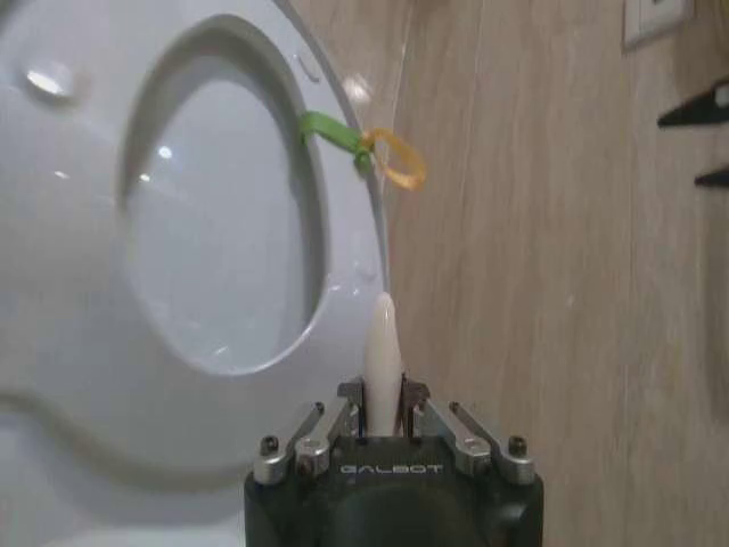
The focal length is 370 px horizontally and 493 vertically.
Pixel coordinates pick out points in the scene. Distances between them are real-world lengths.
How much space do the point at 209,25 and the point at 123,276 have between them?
23.6 centimetres

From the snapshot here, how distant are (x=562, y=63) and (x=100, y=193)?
0.77 m

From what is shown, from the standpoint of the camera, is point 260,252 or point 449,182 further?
point 449,182

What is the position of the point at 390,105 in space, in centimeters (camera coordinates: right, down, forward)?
(6.7, -34.4, 99.8)

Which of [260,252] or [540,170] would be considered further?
[540,170]

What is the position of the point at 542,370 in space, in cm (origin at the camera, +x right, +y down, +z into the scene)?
(28.6, 11.6, 58.9)

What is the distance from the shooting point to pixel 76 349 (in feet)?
0.83

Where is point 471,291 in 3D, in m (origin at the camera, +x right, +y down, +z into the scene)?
(0.209, 0.024, 0.729)

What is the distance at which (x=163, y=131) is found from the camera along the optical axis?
375 mm

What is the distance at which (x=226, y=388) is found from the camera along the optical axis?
0.32 metres

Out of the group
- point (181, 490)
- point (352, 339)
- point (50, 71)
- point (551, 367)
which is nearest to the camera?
point (50, 71)

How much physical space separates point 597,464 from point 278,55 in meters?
0.59

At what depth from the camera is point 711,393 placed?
0.44 meters

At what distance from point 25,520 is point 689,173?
0.77 meters

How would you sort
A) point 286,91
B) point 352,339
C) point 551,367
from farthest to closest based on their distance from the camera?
point 551,367 > point 286,91 > point 352,339

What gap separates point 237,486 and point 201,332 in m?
0.12

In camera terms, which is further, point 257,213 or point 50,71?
point 257,213

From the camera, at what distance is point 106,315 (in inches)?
10.27

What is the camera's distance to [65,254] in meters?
0.25

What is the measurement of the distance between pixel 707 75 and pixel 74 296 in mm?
779

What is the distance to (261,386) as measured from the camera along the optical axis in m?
0.34

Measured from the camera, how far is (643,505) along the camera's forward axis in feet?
1.50

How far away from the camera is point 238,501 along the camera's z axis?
350 mm
